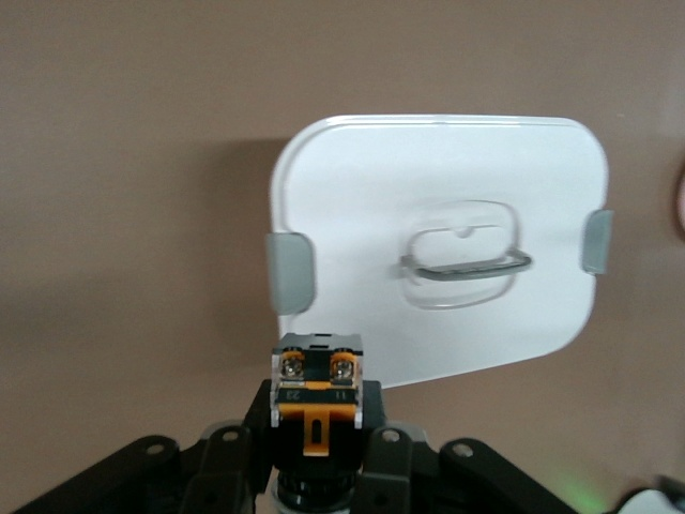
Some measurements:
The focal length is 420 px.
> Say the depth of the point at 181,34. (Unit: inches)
15.8in
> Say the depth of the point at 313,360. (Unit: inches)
5.1in
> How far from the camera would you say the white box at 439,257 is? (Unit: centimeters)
36.2cm
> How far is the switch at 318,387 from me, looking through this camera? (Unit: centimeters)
12.8cm
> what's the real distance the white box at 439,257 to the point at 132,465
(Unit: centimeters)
29.8cm
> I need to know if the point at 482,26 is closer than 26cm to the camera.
no
